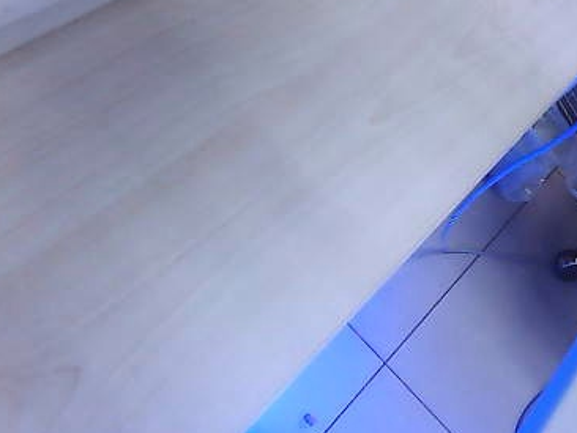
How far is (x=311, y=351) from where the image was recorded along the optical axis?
282mm

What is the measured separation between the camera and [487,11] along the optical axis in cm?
40.7

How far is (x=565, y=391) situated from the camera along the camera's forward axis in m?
0.309

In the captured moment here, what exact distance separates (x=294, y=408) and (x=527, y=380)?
42.0 centimetres

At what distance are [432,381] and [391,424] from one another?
10.2 centimetres

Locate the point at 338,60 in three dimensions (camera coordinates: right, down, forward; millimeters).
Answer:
(24, -77, 350)

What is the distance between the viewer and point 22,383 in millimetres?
243

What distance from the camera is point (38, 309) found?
254mm

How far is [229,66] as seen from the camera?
0.326m

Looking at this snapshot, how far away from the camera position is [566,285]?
1286 millimetres

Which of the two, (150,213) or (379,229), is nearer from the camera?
(150,213)

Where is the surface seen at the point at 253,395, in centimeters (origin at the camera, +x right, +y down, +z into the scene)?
(-1.3, 6.6, 26.6)

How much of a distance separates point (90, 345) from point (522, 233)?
3.811 feet

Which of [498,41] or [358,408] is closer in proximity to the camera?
[498,41]

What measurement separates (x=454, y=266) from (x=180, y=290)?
99.9 cm

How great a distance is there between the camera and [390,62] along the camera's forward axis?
0.362m

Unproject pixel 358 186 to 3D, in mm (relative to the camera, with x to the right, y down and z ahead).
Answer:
(32, -14, 323)

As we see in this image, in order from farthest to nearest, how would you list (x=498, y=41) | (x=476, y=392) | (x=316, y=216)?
(x=476, y=392), (x=498, y=41), (x=316, y=216)

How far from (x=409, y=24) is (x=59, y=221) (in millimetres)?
211

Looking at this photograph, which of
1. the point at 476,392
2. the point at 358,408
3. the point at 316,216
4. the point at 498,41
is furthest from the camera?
the point at 476,392

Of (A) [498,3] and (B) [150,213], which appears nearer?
(B) [150,213]

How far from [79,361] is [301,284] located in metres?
0.089

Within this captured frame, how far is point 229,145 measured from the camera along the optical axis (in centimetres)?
30.8
